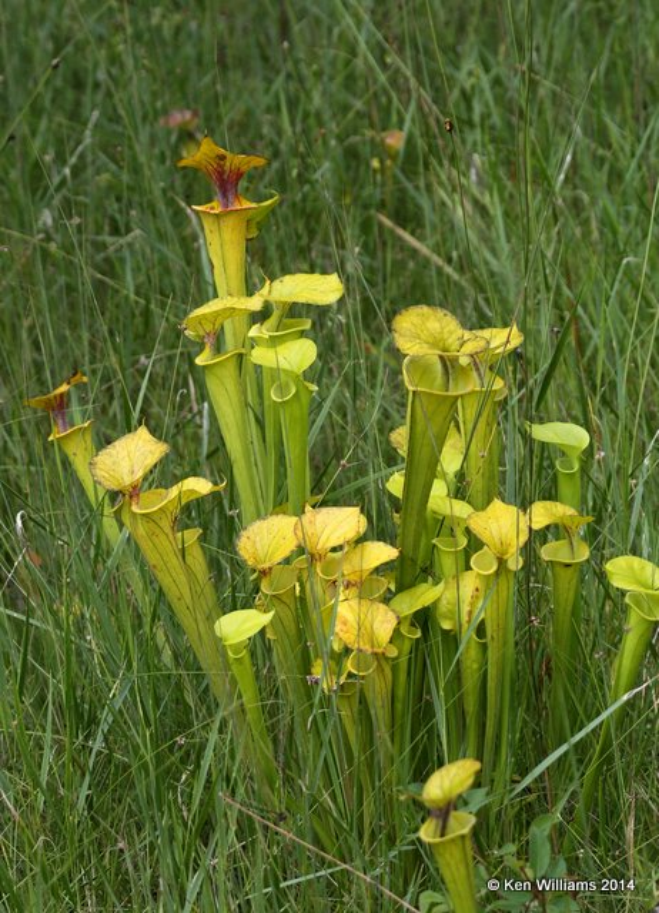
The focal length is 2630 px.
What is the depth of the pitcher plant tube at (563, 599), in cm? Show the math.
Endpoints: (559, 502), (559, 742)
Actual size ≈ 24.1 cm
Size in pixels = 742 - 502 = 240 px
Distance = focal length × actual size / size in pixels = 2630 × 24.1 / 240 = 264.1 cm
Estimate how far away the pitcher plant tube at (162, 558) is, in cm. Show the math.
Endpoints: (95, 455), (230, 698)
Actual size ≈ 27.4 cm
Size in pixels = √((230 - 95)² + (698 - 455)²) = 278 px
Distance = focal length × actual size / size in pixels = 2630 × 27.4 / 278 = 259.2 cm
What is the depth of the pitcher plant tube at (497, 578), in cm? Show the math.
Endpoints: (497, 499), (497, 775)
Actual size ≈ 26.8 cm
Size in pixels = 775 - 499 = 276 px
Distance = focal length × actual size / size in pixels = 2630 × 26.8 / 276 = 255.4 cm
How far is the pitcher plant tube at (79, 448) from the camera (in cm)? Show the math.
Endpoints: (32, 398), (118, 544)
Actual size ≈ 17.9 cm
Size in pixels = √((118 - 32)² + (544 - 398)²) = 169 px
Distance = focal length × actual size / size in pixels = 2630 × 17.9 / 169 = 278.6 cm
